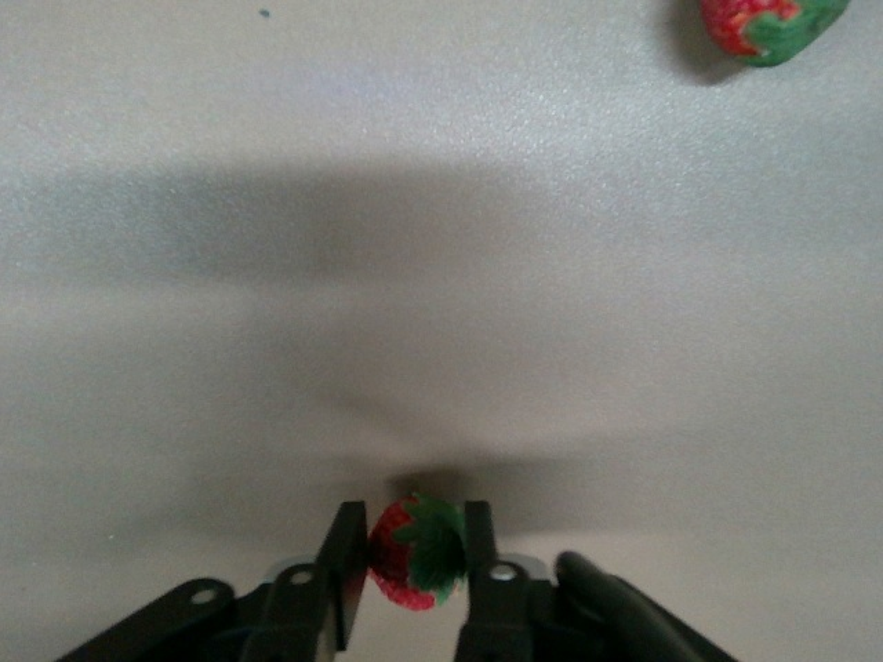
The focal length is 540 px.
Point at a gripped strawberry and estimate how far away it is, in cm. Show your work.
Position in the image: (414, 550)
Opposite edges: (412, 494), (422, 610)
Apparent size = √((422 - 412)² + (610 - 494)²) = 116 px
Actual size ≈ 3.2 cm
Distance from the camera = focal length × actual size / apparent size = 540 × 3.2 / 116 = 14.9 cm
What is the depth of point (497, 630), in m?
0.090
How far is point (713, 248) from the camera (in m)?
0.146
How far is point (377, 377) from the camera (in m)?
0.158
